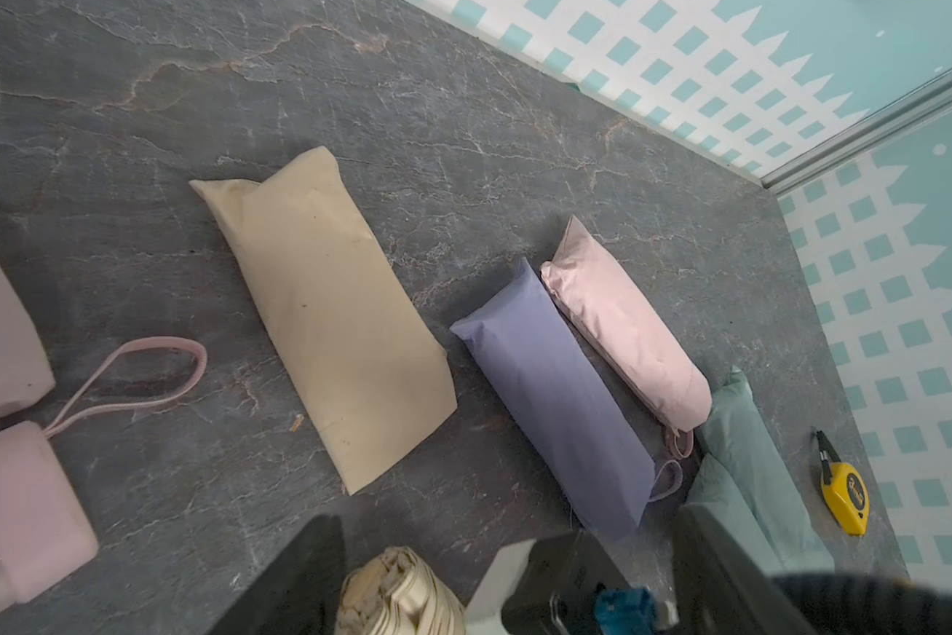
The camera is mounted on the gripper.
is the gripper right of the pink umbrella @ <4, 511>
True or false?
True

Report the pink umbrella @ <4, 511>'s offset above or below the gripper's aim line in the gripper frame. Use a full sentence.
The gripper's vertical error to the pink umbrella @ <4, 511>, expressed in its own frame, is 52 mm down.

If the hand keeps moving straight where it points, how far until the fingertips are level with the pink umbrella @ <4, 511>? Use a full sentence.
The forward offset of the pink umbrella @ <4, 511> from the gripper's fingertips along the gripper's axis is 48 mm.

